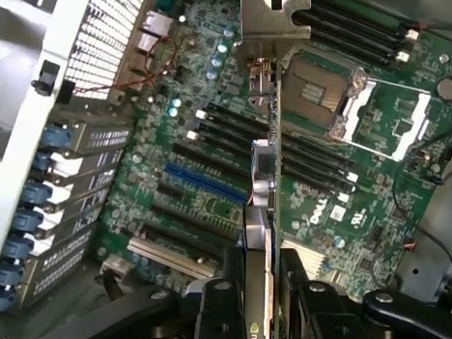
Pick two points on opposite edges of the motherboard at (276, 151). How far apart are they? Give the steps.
Real size ~ 29.9 cm
Opposite edges: (126, 87), (422, 214)
Size in the image = sqrt((422 - 126)**2 + (214 - 87)**2) = 322 px
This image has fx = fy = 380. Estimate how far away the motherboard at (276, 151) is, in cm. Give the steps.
Distance from the camera = focal length * real size / size in the image = 380 * 29.9 / 322 = 35.3 cm
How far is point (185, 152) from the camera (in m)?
0.353
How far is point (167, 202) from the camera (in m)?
0.368
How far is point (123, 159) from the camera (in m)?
0.369
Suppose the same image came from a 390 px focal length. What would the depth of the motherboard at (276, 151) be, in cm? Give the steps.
Distance from the camera = focal length * real size / size in the image = 390 * 29.9 / 322 = 36.2 cm
